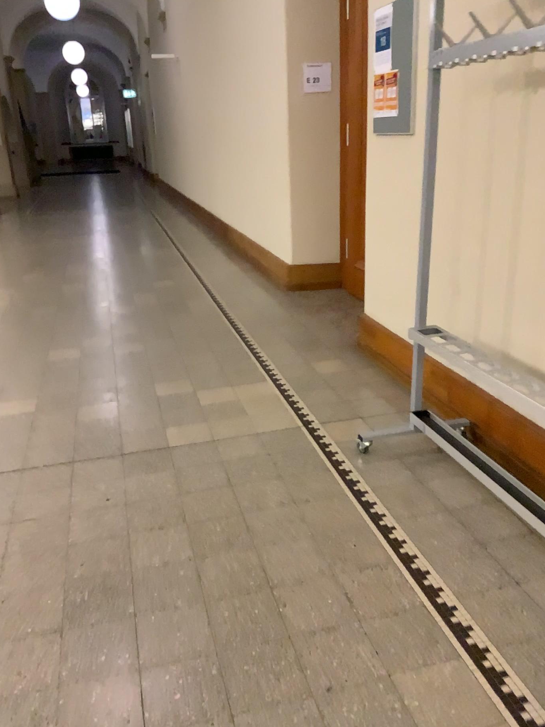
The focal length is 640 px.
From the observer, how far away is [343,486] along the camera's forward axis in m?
2.40

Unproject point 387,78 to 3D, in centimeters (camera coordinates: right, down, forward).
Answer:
(58, -142, 317)

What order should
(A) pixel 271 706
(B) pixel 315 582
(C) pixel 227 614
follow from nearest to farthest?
(A) pixel 271 706 < (C) pixel 227 614 < (B) pixel 315 582

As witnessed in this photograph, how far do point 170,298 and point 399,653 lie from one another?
12.1 ft

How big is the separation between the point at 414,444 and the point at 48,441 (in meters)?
1.60

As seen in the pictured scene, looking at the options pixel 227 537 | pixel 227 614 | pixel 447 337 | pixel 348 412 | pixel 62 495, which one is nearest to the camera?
pixel 227 614

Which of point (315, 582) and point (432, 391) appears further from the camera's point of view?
point (432, 391)

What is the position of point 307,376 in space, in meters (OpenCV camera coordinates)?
(0.19, 0.07, 3.47)

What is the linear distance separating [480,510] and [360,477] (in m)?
0.45

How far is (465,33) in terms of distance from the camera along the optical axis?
224 centimetres

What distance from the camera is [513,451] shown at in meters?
2.49

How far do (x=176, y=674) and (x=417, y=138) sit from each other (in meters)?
2.33

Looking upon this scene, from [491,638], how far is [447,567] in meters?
0.29

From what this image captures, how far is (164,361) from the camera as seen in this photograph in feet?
12.3

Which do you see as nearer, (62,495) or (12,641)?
(12,641)

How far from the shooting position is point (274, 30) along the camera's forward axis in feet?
15.6

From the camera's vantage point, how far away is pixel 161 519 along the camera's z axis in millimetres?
2241

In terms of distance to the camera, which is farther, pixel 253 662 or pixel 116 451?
pixel 116 451

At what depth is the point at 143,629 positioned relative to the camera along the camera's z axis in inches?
69.0

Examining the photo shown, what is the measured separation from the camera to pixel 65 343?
4096mm

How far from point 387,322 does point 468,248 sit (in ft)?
3.36

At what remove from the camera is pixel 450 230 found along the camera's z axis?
274 cm

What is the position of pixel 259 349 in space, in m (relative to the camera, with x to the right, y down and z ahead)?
(-0.08, -0.09, 3.89)
